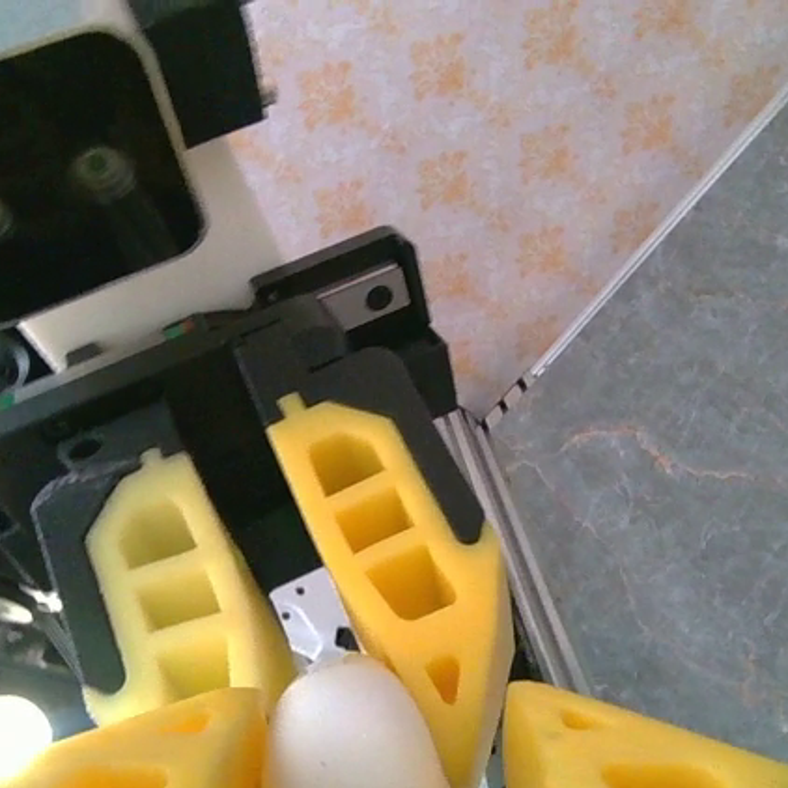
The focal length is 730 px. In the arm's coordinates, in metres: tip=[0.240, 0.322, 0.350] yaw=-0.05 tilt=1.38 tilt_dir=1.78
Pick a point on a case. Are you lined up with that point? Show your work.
Case: pixel (346, 785)
Spot straight below the gripper: (383, 716)
Offset right in the image ≈ 0.007 m, ignoring height (the point only appears left of the landing spot because of the viewpoint)
Offset up in the image ≈ -0.013 m
Image right, in the arm's axes = (cos(yaw), sin(yaw)) = (cos(-0.05), sin(-0.05)) = (0.999, -0.050)
Image up, in the arm's axes = (-sin(yaw), cos(yaw)) = (0.050, 0.999)
Move = offset right × image right + offset up × image up = 0.007 × (0.999, -0.050) + (-0.013) × (0.050, 0.999) = (0.006, -0.013) m
Goal = tip + move = (0.240, 0.322) + (0.006, -0.013) = (0.246, 0.309) m
Distance to move = √(0.006² + (-0.013)²) = 0.014 m
Lined up (within 0.02 m)? 0.014 < 0.02, so yes
